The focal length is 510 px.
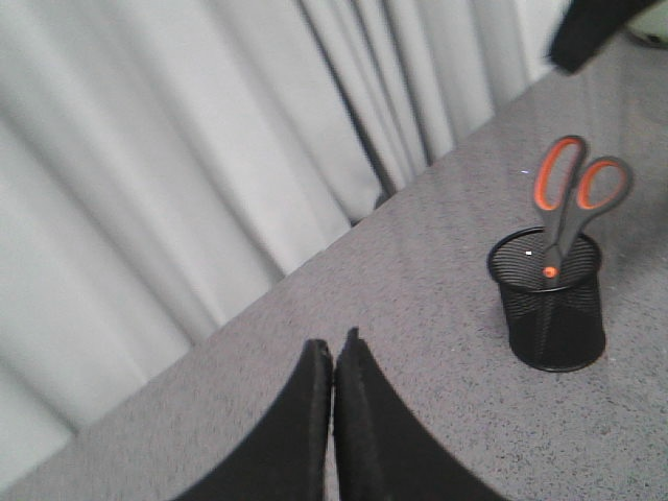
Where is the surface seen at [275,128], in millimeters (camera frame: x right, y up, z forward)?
(-74, 124, 634)

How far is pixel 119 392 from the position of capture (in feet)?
1.984

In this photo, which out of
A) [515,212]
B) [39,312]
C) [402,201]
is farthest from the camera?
[402,201]

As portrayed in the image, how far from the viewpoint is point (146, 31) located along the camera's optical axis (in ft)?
1.787

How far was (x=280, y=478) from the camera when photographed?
0.064 meters

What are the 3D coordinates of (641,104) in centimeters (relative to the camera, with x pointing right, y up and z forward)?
(45.4, 18.5, 77.0)

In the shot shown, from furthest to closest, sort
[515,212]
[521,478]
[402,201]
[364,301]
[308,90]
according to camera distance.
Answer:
1. [402,201]
2. [308,90]
3. [515,212]
4. [364,301]
5. [521,478]

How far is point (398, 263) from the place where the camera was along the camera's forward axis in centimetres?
65.2

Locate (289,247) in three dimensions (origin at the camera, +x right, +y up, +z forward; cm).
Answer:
(-6.2, -2.5, 70.8)

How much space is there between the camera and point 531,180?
70.8 cm

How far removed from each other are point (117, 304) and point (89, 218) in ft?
0.314

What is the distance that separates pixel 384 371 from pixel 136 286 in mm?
288

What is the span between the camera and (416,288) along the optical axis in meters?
0.602

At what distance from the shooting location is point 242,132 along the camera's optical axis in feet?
2.030

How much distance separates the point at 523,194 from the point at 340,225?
0.253 metres

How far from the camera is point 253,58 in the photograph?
2.148 ft

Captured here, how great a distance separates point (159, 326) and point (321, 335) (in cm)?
19.1

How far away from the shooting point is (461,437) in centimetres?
42.7

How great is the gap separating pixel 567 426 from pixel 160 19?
54.0cm

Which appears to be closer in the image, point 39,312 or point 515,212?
point 39,312

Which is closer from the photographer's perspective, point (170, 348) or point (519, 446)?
point (519, 446)

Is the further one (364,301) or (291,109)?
(291,109)

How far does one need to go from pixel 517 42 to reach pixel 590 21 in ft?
2.159
